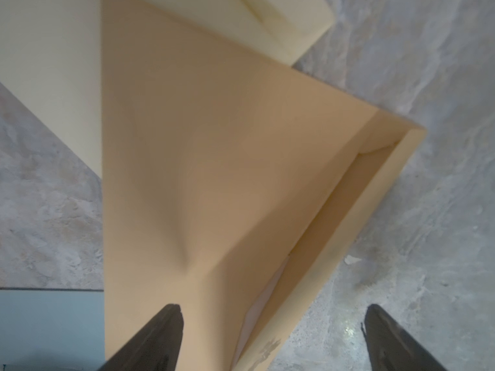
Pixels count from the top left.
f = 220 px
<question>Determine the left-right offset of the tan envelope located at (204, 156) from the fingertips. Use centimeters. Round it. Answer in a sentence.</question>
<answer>The TCP must translate sideways to align with the tan envelope located at (204, 156), by 3 centimetres to the left.</answer>
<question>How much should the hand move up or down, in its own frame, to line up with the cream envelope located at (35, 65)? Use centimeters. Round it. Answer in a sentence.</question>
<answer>The gripper's vertical error to the cream envelope located at (35, 65), expressed in its own frame, is 9 centimetres up.</answer>
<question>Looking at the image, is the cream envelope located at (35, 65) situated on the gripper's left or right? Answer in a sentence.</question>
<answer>To center on the cream envelope located at (35, 65), the arm must translate left.</answer>
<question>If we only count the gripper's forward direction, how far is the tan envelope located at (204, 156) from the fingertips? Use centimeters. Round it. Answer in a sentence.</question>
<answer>The fingertips would draw even with the tan envelope located at (204, 156) after a forward move of 2 centimetres.</answer>
